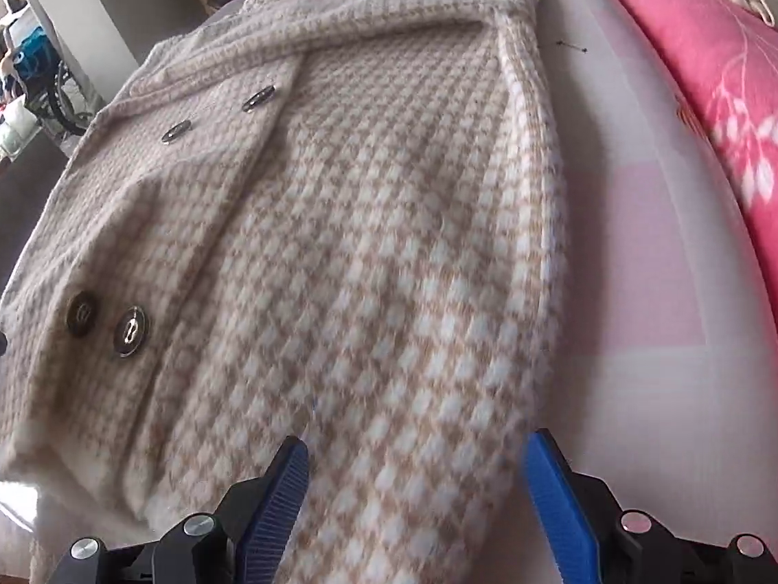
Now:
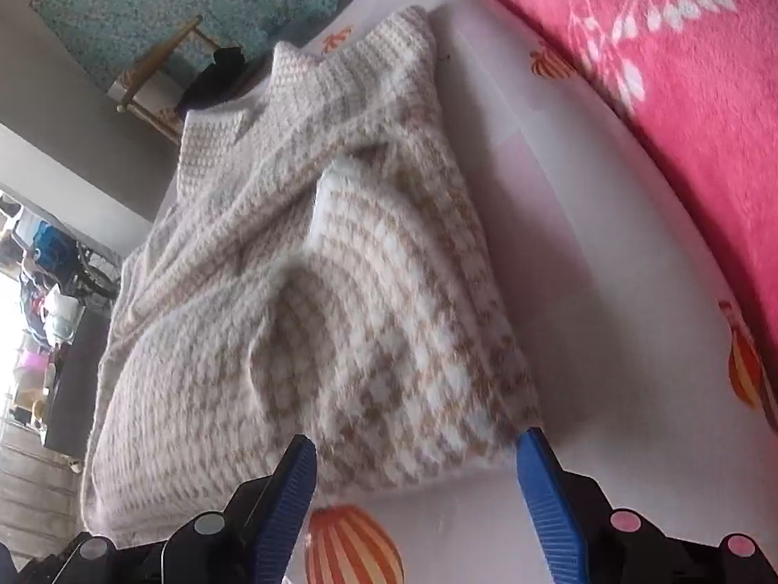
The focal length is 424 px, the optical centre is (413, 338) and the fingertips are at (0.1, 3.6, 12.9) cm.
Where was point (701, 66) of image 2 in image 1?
out of view
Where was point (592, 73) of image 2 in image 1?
[721, 146]
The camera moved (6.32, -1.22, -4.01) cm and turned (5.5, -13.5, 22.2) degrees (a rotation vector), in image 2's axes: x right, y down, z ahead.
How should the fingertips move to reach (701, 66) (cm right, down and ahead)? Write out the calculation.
Same point in image 1: out of view, so can't triangulate
Depth ≈ 12.1 cm
Right of the camera ≈ 12.3 cm
Down from the camera ≈ -11.7 cm
Offset = (right, down, depth) - fingertips = (12.3, -11.7, 12.1) - (0.1, 3.6, 12.9) = (12.2, -15.3, -0.8) cm
Between the fingers? no
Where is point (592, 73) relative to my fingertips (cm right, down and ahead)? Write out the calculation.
Same point in image 1: (721, 146)
Lens distortion: too large to triangulate
Depth ≈ 19.5 cm
Right of the camera ≈ 10.4 cm
Down from the camera ≈ -15.4 cm
Offset = (right, down, depth) - fingertips = (10.4, -15.4, 19.5) - (0.1, 3.6, 12.9) = (10.3, -19.0, 6.6) cm
Between the fingers? no
